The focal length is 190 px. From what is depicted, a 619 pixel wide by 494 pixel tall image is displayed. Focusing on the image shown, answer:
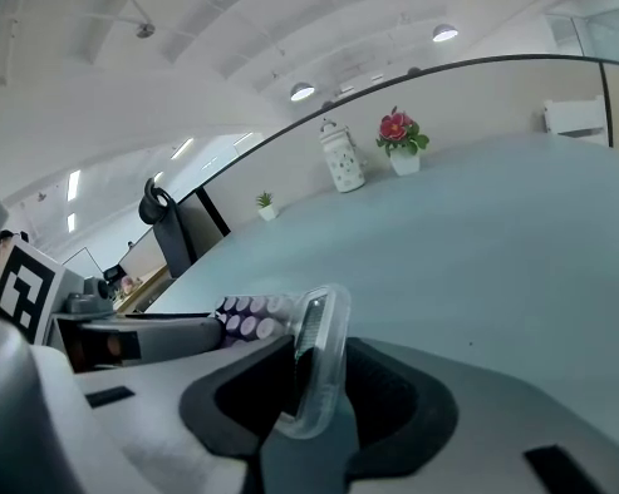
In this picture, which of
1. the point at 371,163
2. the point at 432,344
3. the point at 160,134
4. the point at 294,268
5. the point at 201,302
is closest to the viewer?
the point at 432,344

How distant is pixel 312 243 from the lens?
32.3 cm

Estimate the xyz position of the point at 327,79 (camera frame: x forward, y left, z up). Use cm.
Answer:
(406.6, -40.6, 452.8)

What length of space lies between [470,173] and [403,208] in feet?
0.540

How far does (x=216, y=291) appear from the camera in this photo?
0.333 metres

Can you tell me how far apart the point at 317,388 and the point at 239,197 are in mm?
768

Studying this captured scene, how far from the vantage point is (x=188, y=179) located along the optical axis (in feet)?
17.035

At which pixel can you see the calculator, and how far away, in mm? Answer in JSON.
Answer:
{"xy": [310, 354], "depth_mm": 100}

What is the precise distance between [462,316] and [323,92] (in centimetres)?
622.9

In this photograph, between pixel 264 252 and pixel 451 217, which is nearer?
pixel 451 217

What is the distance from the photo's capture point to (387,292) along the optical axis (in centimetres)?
16.5

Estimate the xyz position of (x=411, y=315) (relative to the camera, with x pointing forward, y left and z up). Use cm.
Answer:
(13.3, -8.0, -5.5)

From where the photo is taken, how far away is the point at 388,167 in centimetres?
51.8

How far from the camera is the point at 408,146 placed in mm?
332

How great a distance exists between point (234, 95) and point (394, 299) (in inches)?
192.59

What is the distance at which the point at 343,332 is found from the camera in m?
0.104

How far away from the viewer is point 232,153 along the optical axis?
469.6cm

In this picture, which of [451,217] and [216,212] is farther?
[216,212]
